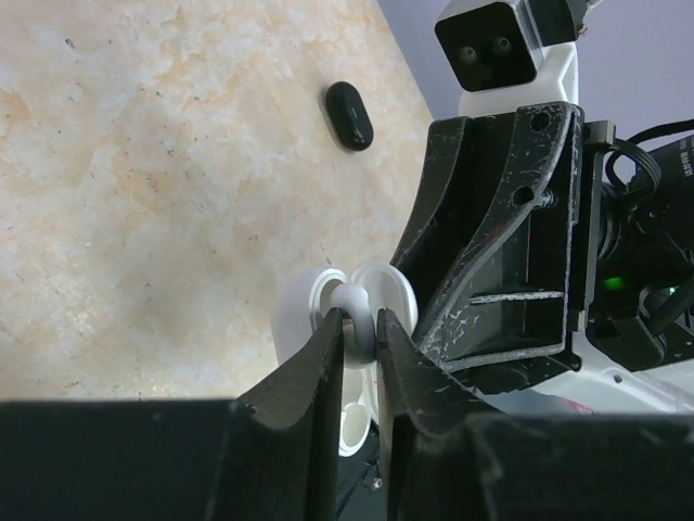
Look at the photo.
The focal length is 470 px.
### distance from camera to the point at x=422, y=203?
0.209 m

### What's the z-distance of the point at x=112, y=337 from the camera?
0.273 m

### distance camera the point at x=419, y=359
0.102 m

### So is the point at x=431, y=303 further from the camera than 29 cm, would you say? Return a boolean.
false

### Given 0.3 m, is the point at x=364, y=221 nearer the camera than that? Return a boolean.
false

